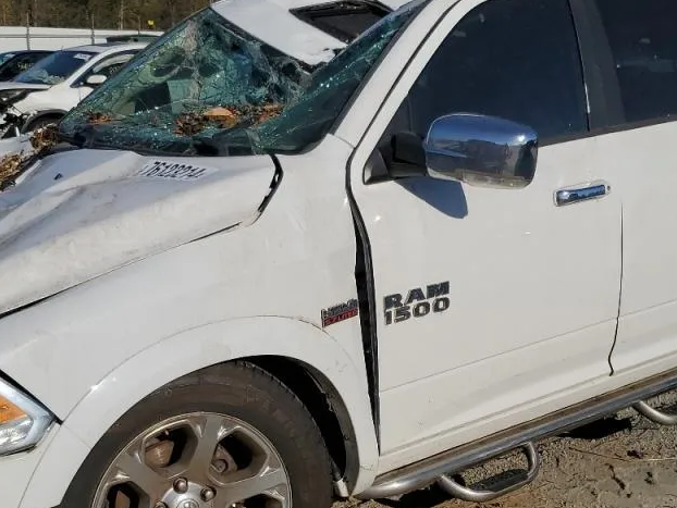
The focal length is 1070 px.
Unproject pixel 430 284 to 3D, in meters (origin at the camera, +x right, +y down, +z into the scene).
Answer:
(0.28, 0.09, 3.30)

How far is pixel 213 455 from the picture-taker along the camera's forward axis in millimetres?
2978

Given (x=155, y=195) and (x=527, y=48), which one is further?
(x=527, y=48)

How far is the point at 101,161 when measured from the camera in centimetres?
356

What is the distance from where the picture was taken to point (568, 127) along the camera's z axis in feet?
12.5

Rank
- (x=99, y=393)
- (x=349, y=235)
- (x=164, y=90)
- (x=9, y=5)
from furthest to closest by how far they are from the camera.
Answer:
(x=9, y=5), (x=164, y=90), (x=349, y=235), (x=99, y=393)

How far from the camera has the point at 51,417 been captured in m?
2.62

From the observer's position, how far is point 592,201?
147 inches

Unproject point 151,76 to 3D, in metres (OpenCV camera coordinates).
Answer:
(-0.83, -0.78, 4.83)

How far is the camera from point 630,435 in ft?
16.1

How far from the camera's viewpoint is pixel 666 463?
180 inches

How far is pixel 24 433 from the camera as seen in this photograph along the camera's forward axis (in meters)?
2.58

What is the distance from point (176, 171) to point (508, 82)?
3.98ft

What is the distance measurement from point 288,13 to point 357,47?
7.35 feet

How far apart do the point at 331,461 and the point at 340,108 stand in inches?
43.1

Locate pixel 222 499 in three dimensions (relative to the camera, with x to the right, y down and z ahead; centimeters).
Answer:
(-33, 69, 299)

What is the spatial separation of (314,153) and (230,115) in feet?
3.32

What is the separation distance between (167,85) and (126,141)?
3.08 feet

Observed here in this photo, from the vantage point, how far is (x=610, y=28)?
13.4ft

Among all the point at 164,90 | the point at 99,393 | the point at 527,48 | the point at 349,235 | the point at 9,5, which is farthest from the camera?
the point at 9,5

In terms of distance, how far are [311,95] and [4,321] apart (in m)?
1.41

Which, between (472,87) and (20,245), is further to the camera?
(472,87)
